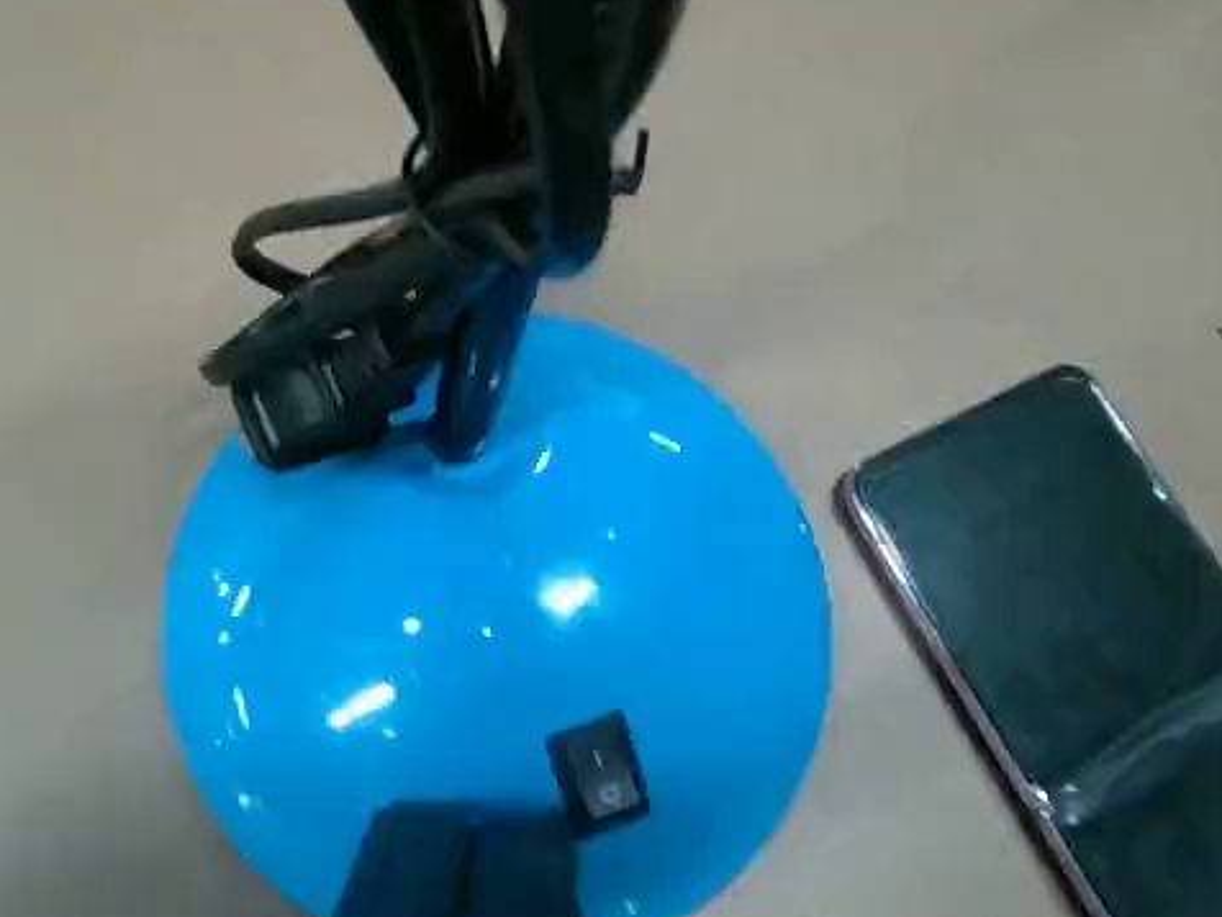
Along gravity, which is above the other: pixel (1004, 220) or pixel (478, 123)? Pixel (478, 123).
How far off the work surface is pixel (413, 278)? 9.0 centimeters.
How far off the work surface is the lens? 21.0 centimeters.
